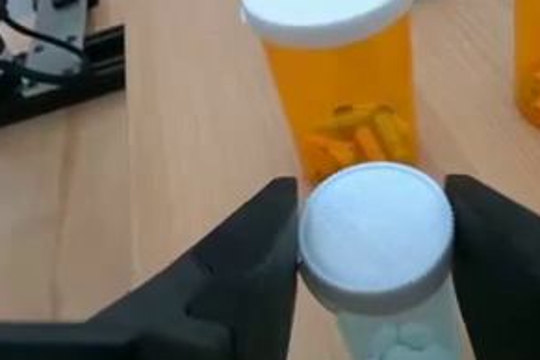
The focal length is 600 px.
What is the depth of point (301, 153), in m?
0.18
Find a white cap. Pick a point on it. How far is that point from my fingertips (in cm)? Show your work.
Where the fingertips would meet: pixel (368, 199), depth ≈ 10.9 cm
White cap: pixel (375, 219), depth ≈ 9.8 cm
Ahead = object depth - fingertip depth = 9.8 - 10.9 = -1.1 cm
Right of the fingertips ≈ 0.0 cm
Down from the fingertips ≈ 0.2 cm
Distance = sqrt(ahead^2 + right^2 + down^2) = sqrt((-1.1)^2 + 0.0^2 + 0.2^2) = 1.1 cm
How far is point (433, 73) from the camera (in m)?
0.22
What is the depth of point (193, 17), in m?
0.28
